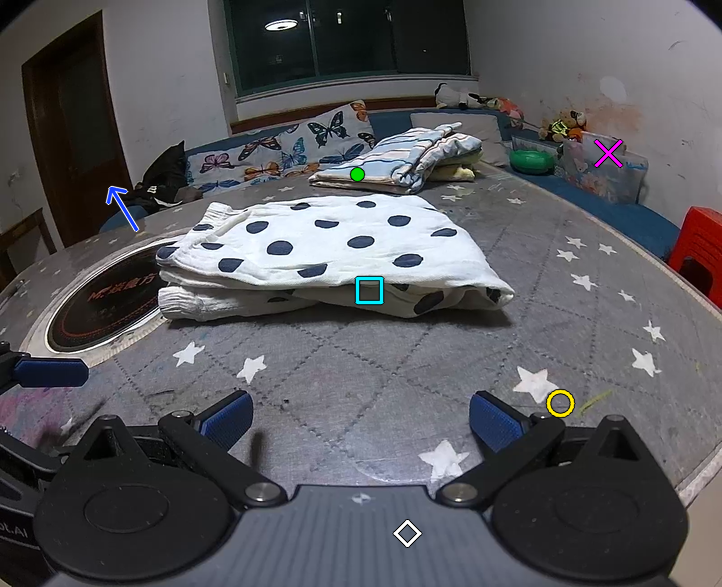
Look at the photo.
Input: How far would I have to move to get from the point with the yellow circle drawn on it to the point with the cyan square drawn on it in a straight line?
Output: Around 0.133 meters.
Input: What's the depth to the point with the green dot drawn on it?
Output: Around 0.456 meters.
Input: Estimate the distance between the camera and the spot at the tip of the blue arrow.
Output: Around 1.870 meters.
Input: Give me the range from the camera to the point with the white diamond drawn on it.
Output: Around 0.045 meters.
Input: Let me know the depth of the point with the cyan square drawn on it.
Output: Around 0.211 meters.
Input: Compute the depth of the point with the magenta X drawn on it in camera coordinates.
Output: Around 1.131 meters.
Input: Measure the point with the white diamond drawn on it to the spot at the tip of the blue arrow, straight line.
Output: Around 2.802 meters.
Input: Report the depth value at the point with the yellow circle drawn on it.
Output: Around 0.146 meters.
